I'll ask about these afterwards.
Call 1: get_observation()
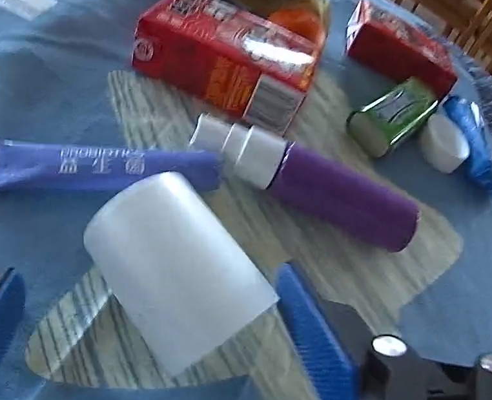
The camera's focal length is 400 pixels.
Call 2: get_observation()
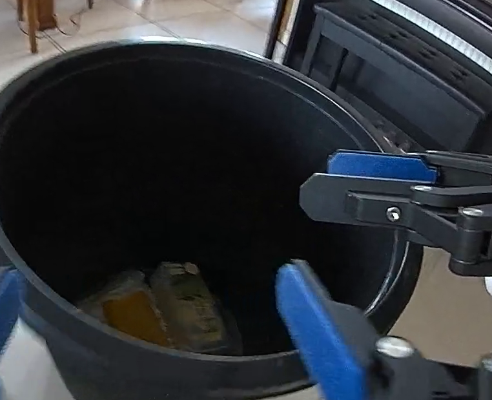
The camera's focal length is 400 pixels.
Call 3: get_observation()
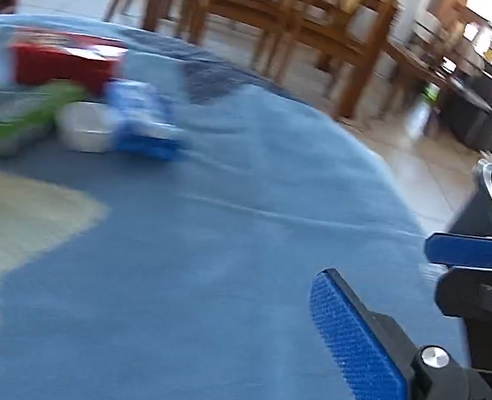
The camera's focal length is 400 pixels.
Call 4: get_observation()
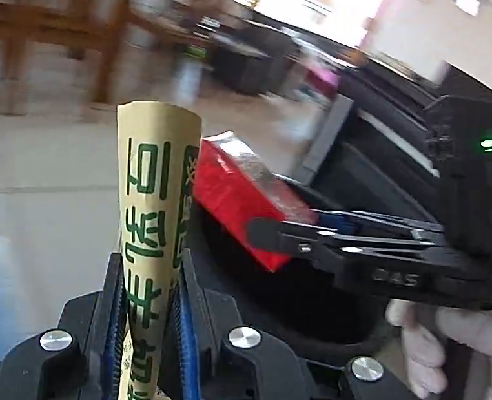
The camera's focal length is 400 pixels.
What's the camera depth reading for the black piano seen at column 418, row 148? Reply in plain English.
The depth is 155.9 cm.
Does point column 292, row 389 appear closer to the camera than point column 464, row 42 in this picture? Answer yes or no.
Yes.
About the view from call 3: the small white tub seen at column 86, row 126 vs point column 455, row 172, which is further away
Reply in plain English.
Point column 455, row 172, by depth.
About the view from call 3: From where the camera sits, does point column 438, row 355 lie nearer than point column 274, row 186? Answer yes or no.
Yes.
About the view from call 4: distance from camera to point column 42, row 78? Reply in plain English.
218.2 cm.
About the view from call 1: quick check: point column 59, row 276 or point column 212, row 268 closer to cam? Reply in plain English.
Looks like point column 212, row 268.
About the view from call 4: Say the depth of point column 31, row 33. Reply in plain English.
The depth is 160.1 cm.
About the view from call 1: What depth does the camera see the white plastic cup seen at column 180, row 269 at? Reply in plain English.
Close to 10.0 cm.
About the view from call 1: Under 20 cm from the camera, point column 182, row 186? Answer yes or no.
Yes.
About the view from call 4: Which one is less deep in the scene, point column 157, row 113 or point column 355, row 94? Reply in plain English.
That would be point column 157, row 113.
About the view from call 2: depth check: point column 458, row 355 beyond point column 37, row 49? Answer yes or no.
No.
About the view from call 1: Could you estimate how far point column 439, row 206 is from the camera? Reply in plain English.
Looks like 22.1 cm.
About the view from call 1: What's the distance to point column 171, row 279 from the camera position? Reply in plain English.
It's roughly 10.0 cm from the lens.
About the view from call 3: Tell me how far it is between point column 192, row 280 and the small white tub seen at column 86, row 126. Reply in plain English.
The distance is about 12.3 cm.
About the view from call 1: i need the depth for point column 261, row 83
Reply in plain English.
17.2 cm or so.
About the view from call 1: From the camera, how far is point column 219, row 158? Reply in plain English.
It's 15.4 cm away.
